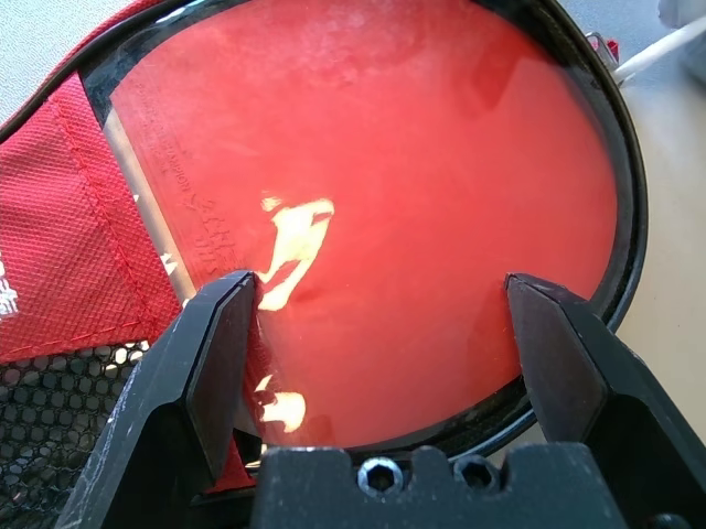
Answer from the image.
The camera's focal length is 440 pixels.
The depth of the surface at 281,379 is 11 centimetres.
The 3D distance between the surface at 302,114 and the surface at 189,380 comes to 8 centimetres.
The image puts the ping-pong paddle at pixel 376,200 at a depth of 12 centimetres.
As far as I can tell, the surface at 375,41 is 14 centimetres from the camera.
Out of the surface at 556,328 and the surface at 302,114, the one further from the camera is the surface at 302,114.
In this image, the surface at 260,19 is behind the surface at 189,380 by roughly 5 centimetres.
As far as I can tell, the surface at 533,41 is 14 centimetres from the camera.
